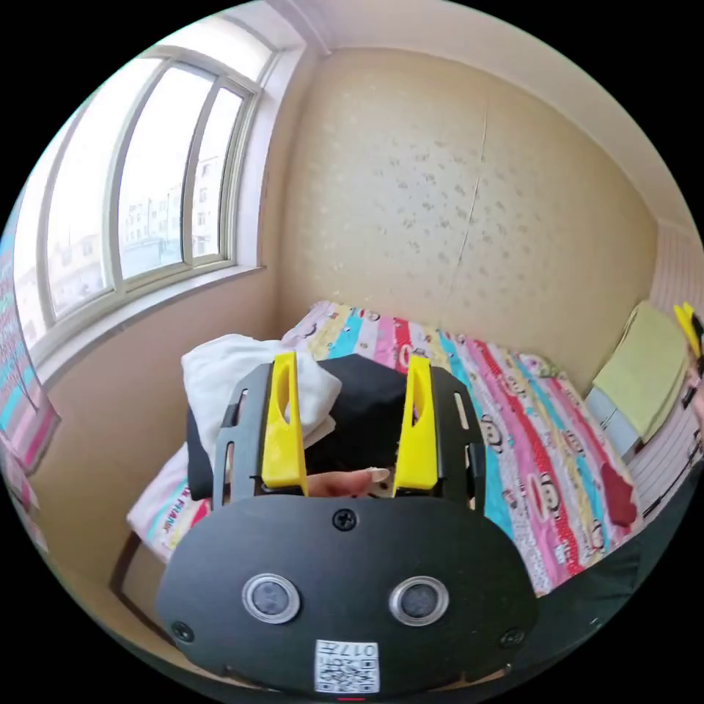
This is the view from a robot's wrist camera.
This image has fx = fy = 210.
1. Say the depth of the spot at (381,333). Answer in m. Tell me briefly.
From the viewpoint of this photo, the spot at (381,333) is 1.52 m away.
2. Based on this photo, what's the distance between the spot at (381,333) and the spot at (391,335)? Answer in m. Tell me briefly.
Going straight from the spot at (381,333) to the spot at (391,335) covers 0.08 m.
3. What is the Euclidean distance between the spot at (235,298) and the spot at (509,221)? Answer in m. Tell me briefly.
Taking depth into account, the spot at (235,298) and the spot at (509,221) are 2.25 m apart.
